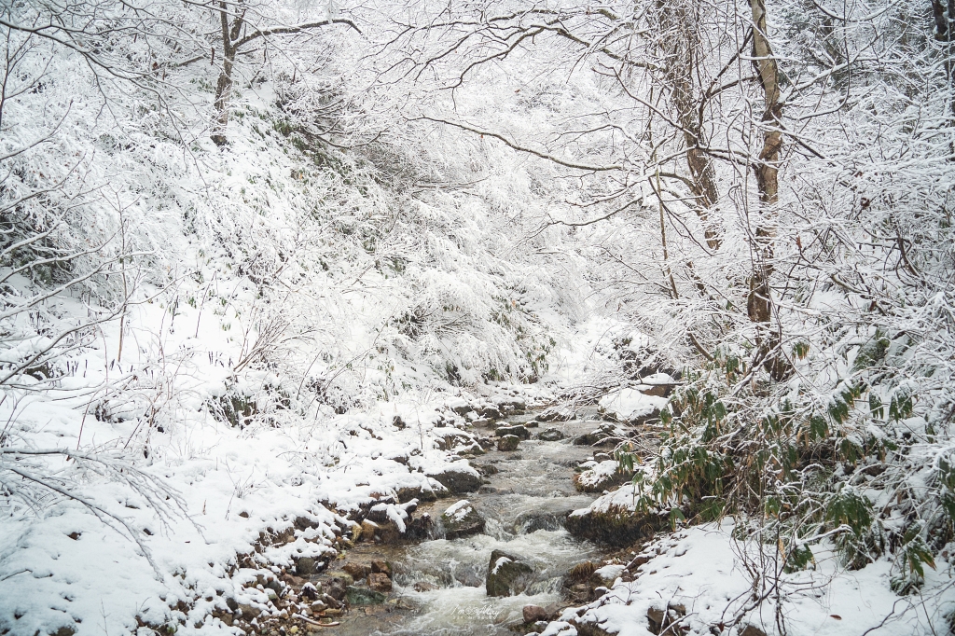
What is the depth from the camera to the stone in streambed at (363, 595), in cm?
473.4
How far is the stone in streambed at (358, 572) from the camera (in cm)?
506.2
